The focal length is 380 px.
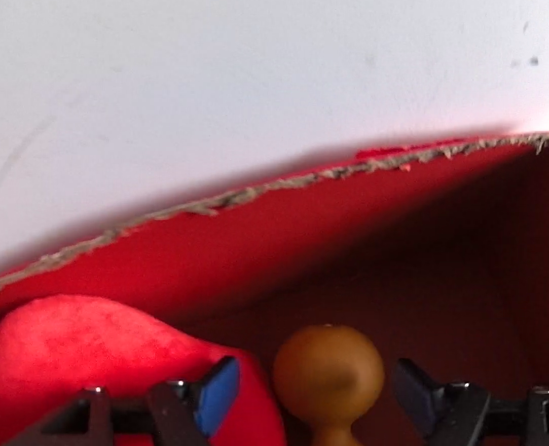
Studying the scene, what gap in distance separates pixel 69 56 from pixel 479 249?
25.0 cm

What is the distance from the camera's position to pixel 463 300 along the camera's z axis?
0.217m

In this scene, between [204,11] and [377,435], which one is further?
[377,435]

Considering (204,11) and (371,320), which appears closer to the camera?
(204,11)

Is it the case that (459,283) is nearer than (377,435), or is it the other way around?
(377,435)

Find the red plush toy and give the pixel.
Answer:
(106,357)

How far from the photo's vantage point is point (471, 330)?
0.677 feet

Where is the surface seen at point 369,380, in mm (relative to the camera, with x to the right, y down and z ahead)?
(42, 71, 158)

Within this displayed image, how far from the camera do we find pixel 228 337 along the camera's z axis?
0.707 ft

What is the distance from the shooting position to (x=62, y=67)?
10.6cm

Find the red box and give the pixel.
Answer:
(410, 220)

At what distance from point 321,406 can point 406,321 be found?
0.286ft

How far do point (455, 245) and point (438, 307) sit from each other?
46 millimetres

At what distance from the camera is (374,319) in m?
0.216

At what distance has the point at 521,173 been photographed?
17.0 cm

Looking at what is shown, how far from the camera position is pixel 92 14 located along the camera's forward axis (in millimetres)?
97

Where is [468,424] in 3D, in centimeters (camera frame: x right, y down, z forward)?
(4.2, 4.3, 6.6)

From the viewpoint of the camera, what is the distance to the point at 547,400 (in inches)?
2.67

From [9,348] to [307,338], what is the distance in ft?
0.429
